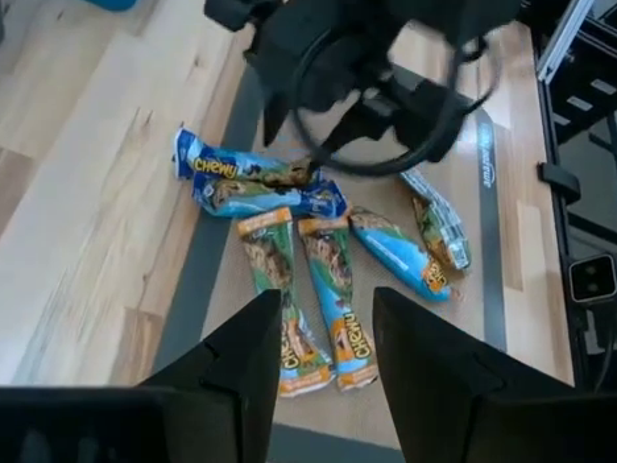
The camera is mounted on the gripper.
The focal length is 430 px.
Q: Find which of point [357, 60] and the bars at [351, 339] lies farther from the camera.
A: The bars at [351, 339].
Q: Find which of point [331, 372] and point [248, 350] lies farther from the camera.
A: Point [331, 372].
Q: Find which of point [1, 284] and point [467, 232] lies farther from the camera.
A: Point [467, 232].
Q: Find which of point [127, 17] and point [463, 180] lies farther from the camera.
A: Point [463, 180].
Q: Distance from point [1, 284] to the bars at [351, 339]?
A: 23.6 centimetres.
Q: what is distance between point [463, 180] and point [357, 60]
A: 26.6 centimetres.
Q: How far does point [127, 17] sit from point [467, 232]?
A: 38.1 centimetres.
